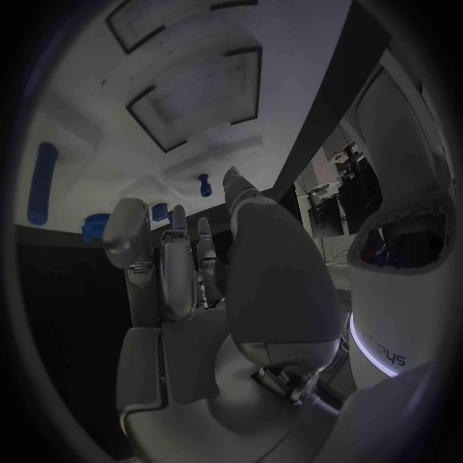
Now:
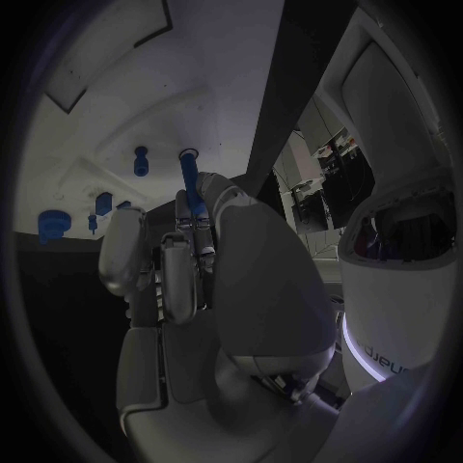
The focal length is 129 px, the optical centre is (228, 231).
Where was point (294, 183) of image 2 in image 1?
[311, 187]
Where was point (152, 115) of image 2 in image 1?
[219, 154]
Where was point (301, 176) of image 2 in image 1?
[318, 180]
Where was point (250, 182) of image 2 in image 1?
[274, 194]
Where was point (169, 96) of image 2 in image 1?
[233, 143]
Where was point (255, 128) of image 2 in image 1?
[286, 159]
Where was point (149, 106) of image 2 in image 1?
[218, 148]
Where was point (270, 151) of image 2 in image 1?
[294, 172]
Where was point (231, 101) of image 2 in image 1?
[273, 145]
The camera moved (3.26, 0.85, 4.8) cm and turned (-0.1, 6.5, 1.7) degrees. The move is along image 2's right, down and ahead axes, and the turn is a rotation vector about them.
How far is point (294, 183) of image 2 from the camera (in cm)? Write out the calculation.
Match in image 1: (311, 187)
Lens distortion: too large to triangulate
Depth by eye: about 137.6 cm
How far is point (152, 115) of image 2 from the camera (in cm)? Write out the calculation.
Match in image 1: (219, 154)
Lens distortion: too large to triangulate
Depth by eye: about 7.2 cm
